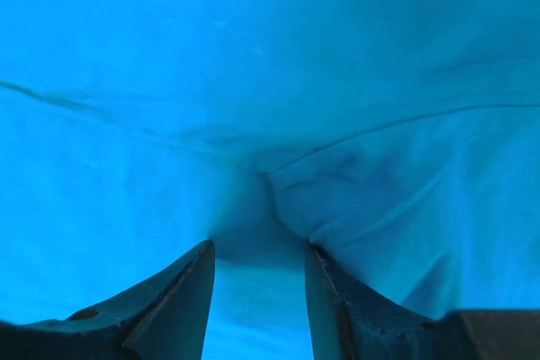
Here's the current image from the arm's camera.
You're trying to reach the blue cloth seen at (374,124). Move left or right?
Right.

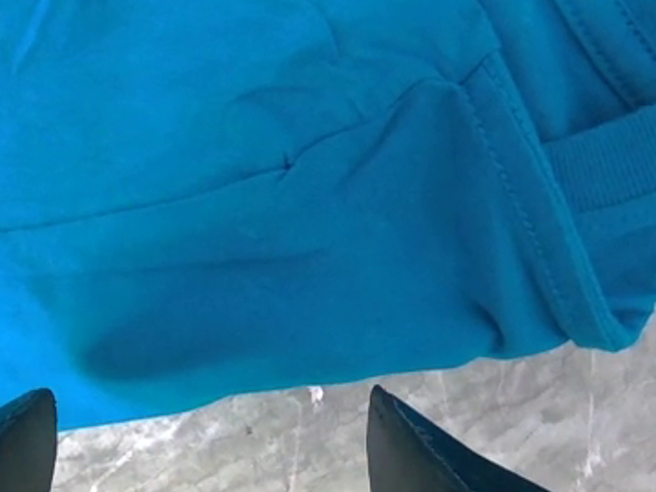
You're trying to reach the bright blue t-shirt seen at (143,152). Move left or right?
Left.

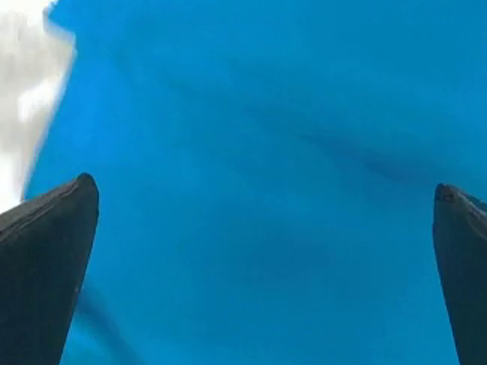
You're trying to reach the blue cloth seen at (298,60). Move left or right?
Right.

